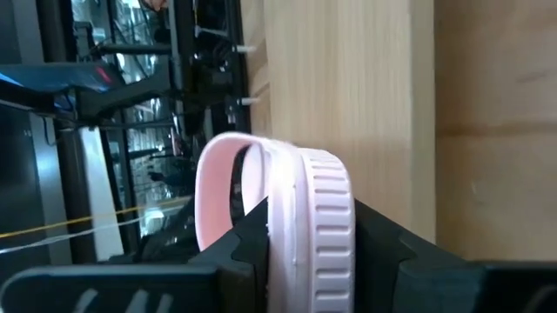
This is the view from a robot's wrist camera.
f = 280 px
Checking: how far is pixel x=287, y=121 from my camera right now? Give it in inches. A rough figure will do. 10
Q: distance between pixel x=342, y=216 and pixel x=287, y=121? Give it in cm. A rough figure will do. 18
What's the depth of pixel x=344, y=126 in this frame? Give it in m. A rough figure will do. 0.16
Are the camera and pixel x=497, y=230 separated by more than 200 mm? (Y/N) N
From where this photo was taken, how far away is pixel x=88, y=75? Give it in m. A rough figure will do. 0.90
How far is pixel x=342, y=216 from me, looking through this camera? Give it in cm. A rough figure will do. 7
